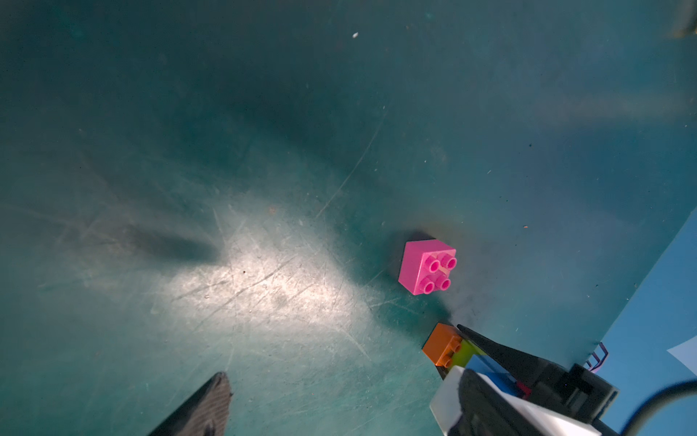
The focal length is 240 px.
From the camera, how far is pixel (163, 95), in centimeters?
9.4 cm.

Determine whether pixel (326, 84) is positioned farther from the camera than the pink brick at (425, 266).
No.

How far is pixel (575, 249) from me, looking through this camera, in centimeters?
30.7 cm.

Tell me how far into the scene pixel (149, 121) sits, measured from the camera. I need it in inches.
3.7 in.

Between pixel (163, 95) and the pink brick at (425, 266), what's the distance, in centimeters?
16.3 cm.

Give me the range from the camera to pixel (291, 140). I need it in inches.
4.7 in.

